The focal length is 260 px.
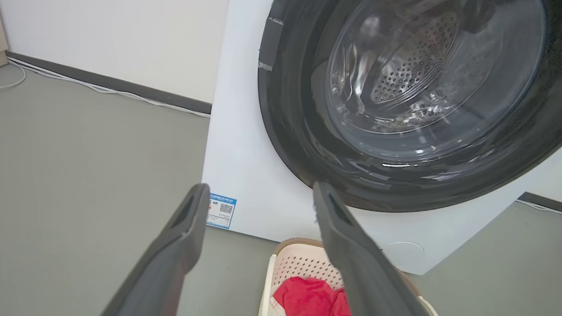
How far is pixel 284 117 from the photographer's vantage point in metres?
0.430

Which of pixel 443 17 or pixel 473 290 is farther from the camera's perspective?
pixel 473 290

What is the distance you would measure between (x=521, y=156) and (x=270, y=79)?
0.439m

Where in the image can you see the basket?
(298, 262)

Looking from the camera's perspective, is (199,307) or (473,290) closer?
(199,307)

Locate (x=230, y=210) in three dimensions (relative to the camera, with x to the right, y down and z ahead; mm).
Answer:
(-120, 124, 614)

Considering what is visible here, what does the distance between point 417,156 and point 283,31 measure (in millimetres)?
324

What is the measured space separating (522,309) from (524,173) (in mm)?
514

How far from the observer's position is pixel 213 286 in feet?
1.793

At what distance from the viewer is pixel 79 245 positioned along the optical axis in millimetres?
516

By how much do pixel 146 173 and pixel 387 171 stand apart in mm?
605

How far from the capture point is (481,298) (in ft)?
2.325

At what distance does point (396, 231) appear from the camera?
2.055 ft

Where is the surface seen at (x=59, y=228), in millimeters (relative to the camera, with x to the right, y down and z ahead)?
(-482, 155, 530)

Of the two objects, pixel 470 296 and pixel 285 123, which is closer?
pixel 285 123

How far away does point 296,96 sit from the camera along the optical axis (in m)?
0.418

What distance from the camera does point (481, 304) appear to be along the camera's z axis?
696 millimetres

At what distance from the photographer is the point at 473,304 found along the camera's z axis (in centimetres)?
68.9
